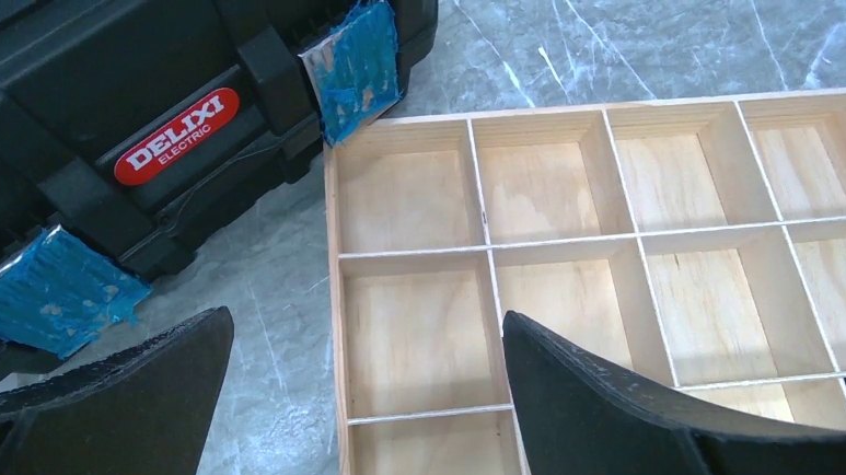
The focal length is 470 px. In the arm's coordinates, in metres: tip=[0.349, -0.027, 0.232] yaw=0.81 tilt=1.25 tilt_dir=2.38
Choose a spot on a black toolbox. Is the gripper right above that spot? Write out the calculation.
Black toolbox: at (62, 79)
Spot straight below the gripper: (377, 393)
Error right in the picture: about -0.132 m
Error up in the picture: about 0.107 m
Picture right, in the arm's axes = (cos(yaw), sin(yaw)) = (cos(0.81), sin(0.81)) = (0.689, 0.724)
Picture up, in the arm's axes = (-sin(yaw), cos(yaw)) = (-0.724, 0.689)
Move = error right * picture right + error up * picture up = -0.132 * (0.689, 0.724) + 0.107 * (-0.724, 0.689) = (-0.168, -0.022) m
Goal = tip + move = (0.349, -0.027) + (-0.168, -0.022) = (0.181, -0.049) m
Distance to move = sqrt((-0.168)^2 + (-0.022)^2) = 0.169 m
Lined up (within 0.02 m)? 0.169 >= 0.02, so no
